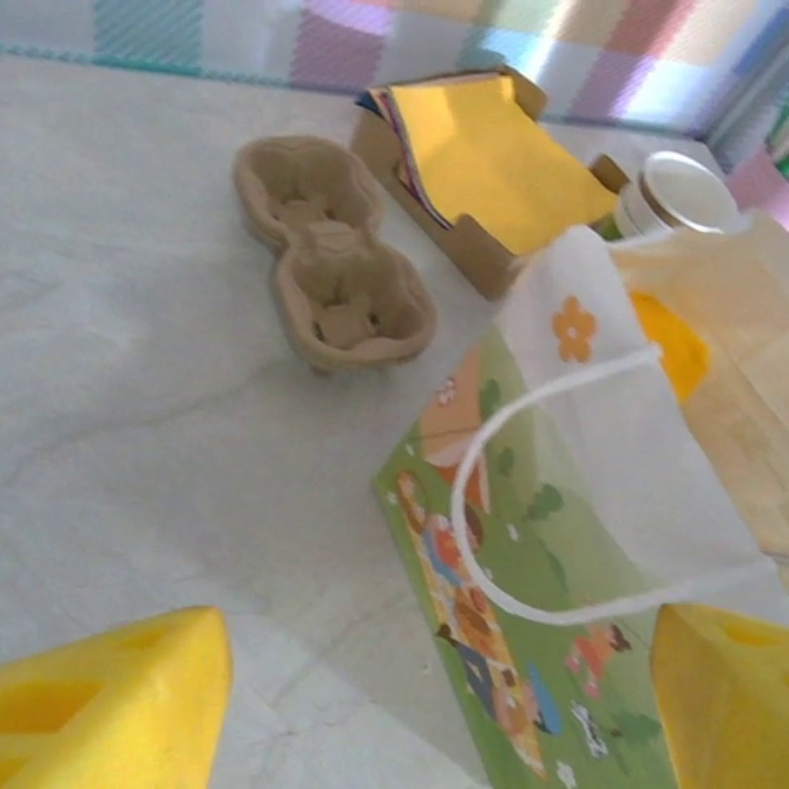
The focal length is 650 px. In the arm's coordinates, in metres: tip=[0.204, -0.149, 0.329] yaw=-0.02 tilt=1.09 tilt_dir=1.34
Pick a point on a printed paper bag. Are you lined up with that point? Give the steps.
Printed paper bag: at (595, 502)
Spot straight below the gripper: (214, 779)
Gap right in the image ~ 0.103 m
Gap up in the image ~ 0.081 m
Image right, in the arm's axes = (cos(yaw), sin(yaw)) = (cos(-0.02), sin(-0.02)) = (1.000, -0.020)
Image up, in the arm's axes = (-sin(yaw), cos(yaw)) = (0.020, 1.000)
Move = gap right * image right + gap up * image up = 0.103 * (1.000, -0.020) + 0.081 * (0.020, 1.000) = (0.105, 0.079) m
Goal = tip + move = (0.204, -0.149) + (0.105, 0.079) = (0.309, -0.070) m
Distance to move = sqrt(0.105**2 + 0.079**2) = 0.131 m
Lined up (within 0.02 m)? 0.131 >= 0.02, so no
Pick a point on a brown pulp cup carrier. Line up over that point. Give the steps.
Brown pulp cup carrier: at (357, 308)
Spot straight below the gripper: (214, 779)
Gap right in the image ~ 0.047 m
Gap up in the image ~ 0.316 m
Image right, in the arm's axes = (cos(yaw), sin(yaw)) = (cos(-0.02), sin(-0.02)) = (1.000, -0.020)
Image up, in the arm's axes = (-sin(yaw), cos(yaw)) = (0.020, 1.000)
Move = gap right * image right + gap up * image up = 0.047 * (1.000, -0.020) + 0.316 * (0.020, 1.000) = (0.053, 0.315) m
Goal = tip + move = (0.204, -0.149) + (0.053, 0.315) = (0.257, 0.166) m
Distance to move = sqrt(0.053**2 + 0.315**2) = 0.319 m
Lined up to begin with (within 0.02 m)? 0.319 >= 0.02, so no
